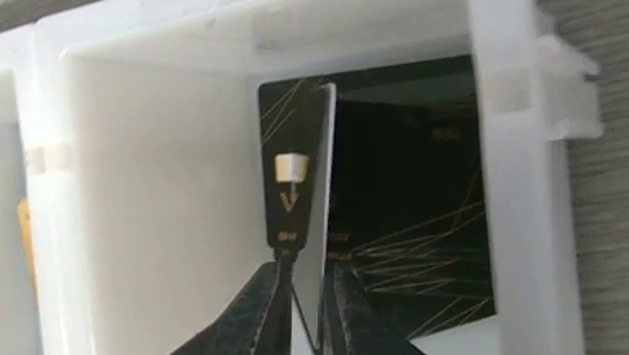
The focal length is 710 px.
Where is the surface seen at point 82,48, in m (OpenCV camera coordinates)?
(-0.055, -0.031, 0.170)

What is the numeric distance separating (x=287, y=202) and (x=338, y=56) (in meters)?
0.048

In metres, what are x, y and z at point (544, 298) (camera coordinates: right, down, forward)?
(0.039, 0.021, 0.121)

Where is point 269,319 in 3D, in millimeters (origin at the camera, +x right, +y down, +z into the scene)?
(-7, 22, 110)

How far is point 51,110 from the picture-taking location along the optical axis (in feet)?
0.578

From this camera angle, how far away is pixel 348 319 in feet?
0.349

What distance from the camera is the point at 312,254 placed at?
21.9cm

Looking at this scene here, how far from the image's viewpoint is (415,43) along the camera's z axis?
19.7 centimetres

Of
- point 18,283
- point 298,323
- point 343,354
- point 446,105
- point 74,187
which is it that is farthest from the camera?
point 18,283

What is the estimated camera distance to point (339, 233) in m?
0.217

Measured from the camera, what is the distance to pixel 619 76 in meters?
0.183

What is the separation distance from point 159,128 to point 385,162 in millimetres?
65

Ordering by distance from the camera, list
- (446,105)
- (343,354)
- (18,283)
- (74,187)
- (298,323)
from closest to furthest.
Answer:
(343,354), (74,187), (446,105), (298,323), (18,283)

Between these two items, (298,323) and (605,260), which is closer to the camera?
(605,260)

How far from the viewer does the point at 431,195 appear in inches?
7.97

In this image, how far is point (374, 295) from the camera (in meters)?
0.215

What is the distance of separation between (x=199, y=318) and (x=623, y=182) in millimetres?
122

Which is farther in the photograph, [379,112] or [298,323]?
[298,323]

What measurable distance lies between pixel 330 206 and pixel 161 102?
0.197ft

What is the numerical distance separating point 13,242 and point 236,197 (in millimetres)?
124

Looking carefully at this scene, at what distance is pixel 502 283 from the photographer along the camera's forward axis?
0.123m

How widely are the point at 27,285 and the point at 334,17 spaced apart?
0.658ft

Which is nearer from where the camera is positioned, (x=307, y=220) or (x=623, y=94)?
(x=623, y=94)
